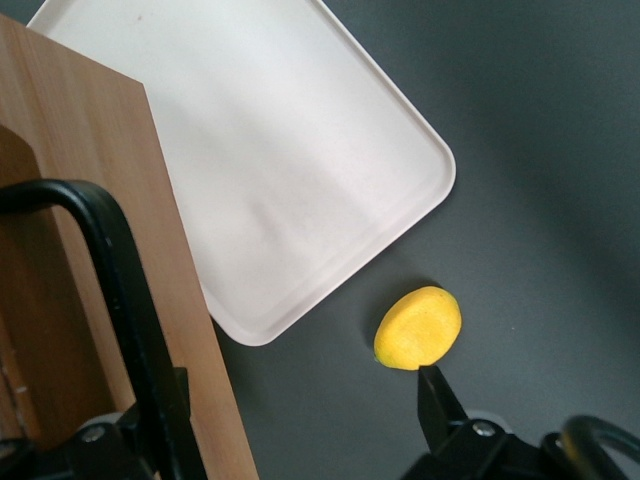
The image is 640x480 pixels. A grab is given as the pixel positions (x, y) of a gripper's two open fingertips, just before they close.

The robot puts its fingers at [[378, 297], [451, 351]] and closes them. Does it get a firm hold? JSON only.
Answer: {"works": true}

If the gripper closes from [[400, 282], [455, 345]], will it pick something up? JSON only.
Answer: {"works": true}

